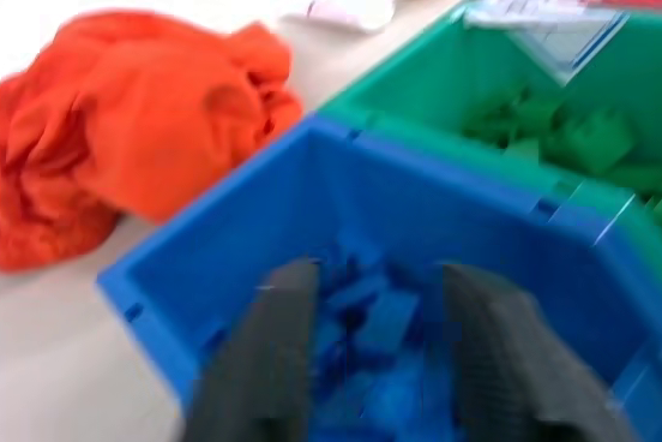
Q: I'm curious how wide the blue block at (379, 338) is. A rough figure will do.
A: 19 millimetres.
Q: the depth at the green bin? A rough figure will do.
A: 285 millimetres.
